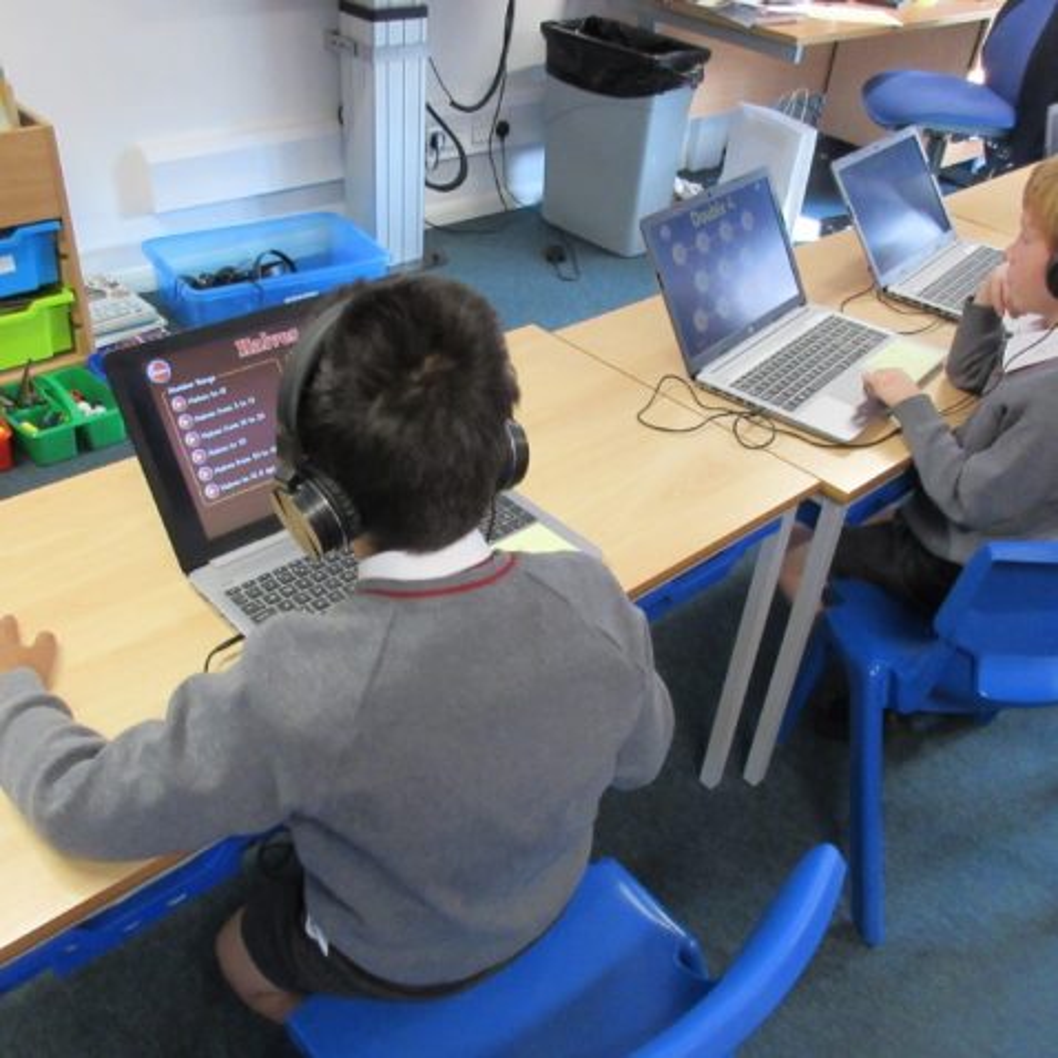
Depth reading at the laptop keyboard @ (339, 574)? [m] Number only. 1.43
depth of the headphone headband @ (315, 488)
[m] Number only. 1.16
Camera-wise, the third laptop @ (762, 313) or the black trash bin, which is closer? third laptop
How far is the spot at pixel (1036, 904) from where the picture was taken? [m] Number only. 1.89
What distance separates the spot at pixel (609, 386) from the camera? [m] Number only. 1.81
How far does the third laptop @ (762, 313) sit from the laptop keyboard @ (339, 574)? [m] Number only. 0.73
